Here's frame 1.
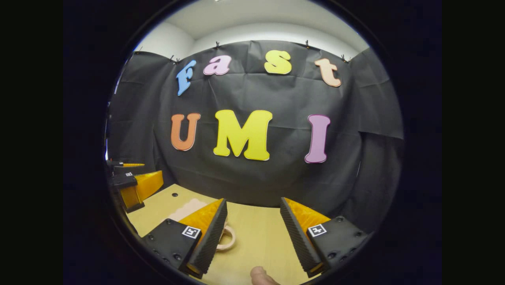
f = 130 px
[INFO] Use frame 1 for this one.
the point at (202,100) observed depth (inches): 29.0
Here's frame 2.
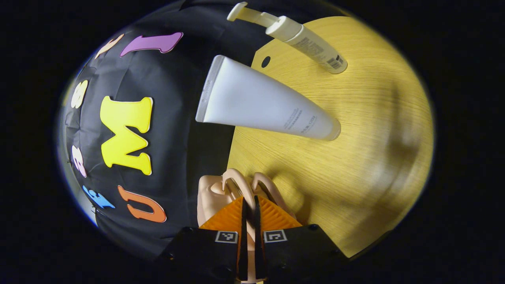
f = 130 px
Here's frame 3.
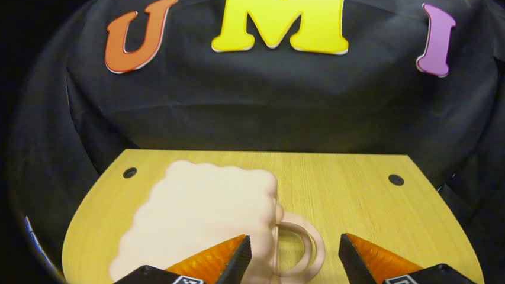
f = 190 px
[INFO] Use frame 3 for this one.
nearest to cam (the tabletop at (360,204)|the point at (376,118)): tabletop at (360,204)
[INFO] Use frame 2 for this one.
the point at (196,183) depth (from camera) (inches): 18.2
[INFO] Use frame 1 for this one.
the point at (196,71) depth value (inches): 28.8
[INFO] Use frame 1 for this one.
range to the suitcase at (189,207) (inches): 23.1
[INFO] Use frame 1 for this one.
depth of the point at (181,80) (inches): 29.9
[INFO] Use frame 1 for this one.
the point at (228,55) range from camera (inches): 27.1
